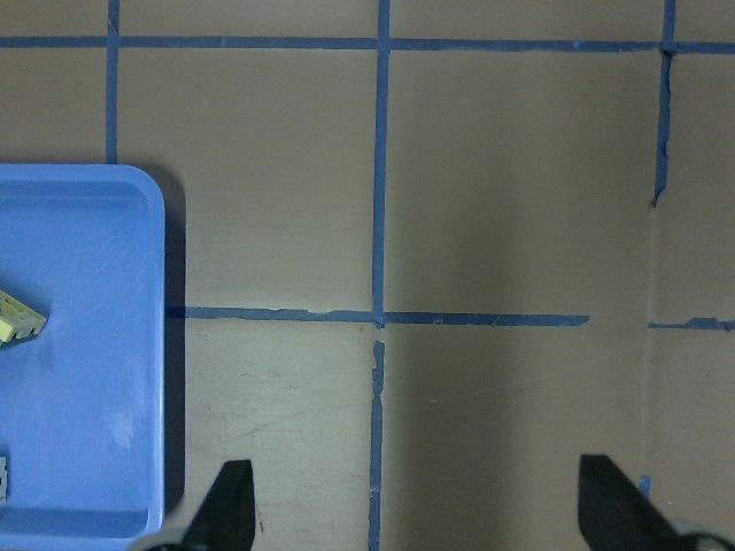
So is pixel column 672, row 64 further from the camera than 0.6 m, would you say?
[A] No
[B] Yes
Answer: [A]
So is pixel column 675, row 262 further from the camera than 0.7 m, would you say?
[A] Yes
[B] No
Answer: [B]
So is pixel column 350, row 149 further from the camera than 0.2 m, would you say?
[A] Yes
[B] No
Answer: [A]
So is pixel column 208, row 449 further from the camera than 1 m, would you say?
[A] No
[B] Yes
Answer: [A]
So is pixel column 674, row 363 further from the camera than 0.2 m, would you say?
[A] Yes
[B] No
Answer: [A]
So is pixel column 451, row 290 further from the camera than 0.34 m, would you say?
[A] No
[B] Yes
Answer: [B]
